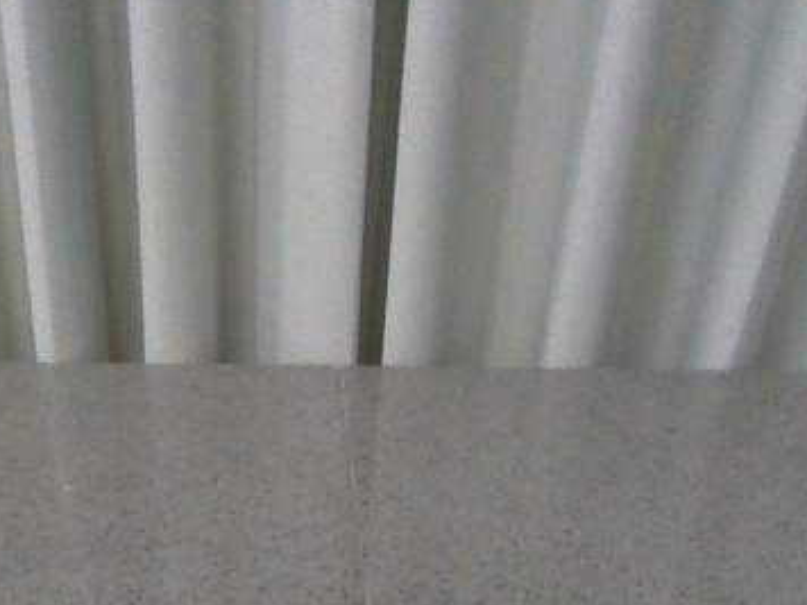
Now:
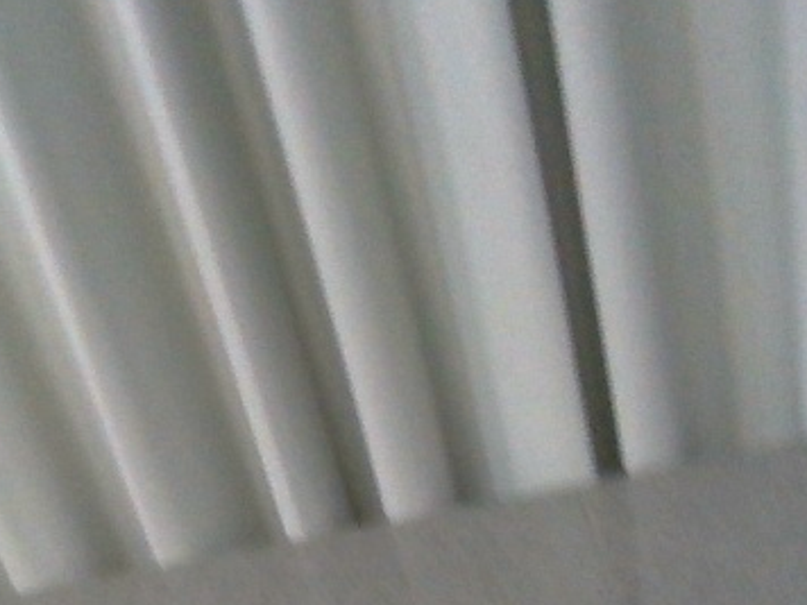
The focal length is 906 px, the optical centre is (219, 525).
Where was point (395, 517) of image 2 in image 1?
[153, 359]
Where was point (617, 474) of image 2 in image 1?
[374, 364]
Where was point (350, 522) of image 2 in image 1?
[106, 358]
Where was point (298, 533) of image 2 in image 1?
[49, 357]
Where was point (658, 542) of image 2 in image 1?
[399, 420]
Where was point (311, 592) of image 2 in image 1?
[50, 406]
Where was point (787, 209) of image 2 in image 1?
[575, 139]
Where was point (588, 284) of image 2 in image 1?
[388, 162]
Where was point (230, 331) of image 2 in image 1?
[19, 109]
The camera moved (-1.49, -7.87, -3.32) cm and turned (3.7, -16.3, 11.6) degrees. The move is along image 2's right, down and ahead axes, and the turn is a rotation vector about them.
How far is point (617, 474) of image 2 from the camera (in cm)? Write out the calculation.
Match in image 1: (374, 364)
Lens distortion: small
With the camera's turn undone = (374, 364) rotated by (-3.7, 16.3, -11.6) degrees = (622, 355)
Disparity in y = 355 - 474 = -119 px
Pixels from centre = 355 - 525 = -170 px
Depth = (focal length * move down - pixels from centre * move ahead) / disparity = (906 * (-7.87) - (-170) * (-3.32)) / (-119) = (-7130.22 - 564.4) / (-119) = -7694.62 / (-119) = 64.7 cm
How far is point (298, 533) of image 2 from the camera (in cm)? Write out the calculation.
Match in image 1: (49, 357)
Lens distortion: small
With the camera's turn undone = (49, 357) rotated by (-3.7, 16.3, -11.6) degrees = (284, 430)
Disparity in y = 430 - 533 = -103 px
Pixels from centre = 430 - 525 = -95 px
Depth = (focal length * move down - pixels from centre * move ahead) / disparity = (906 * (-7.87) - (-95) * (-3.32)) / (-103) = (-7130.22 - 315.4) / (-103) = -7445.62 / (-103) = 72.3 cm
